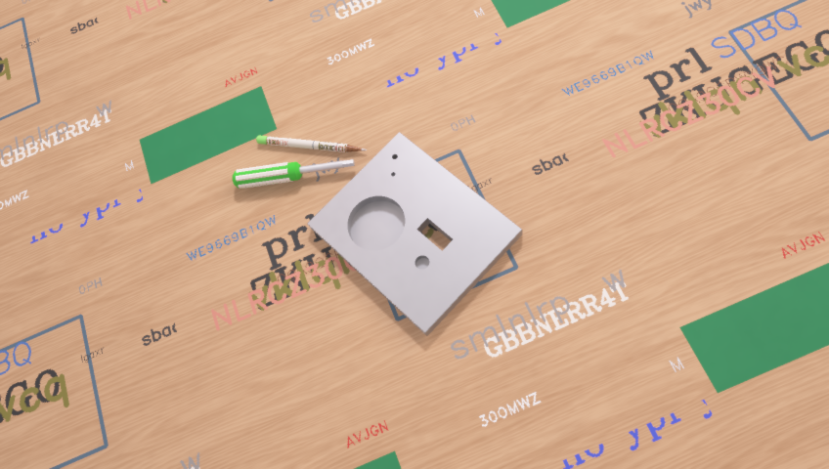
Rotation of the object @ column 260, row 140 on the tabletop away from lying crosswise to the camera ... 11 deg
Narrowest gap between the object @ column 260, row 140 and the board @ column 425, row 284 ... 15 mm
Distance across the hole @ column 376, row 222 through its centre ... 51 mm
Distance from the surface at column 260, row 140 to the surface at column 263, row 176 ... 46 mm
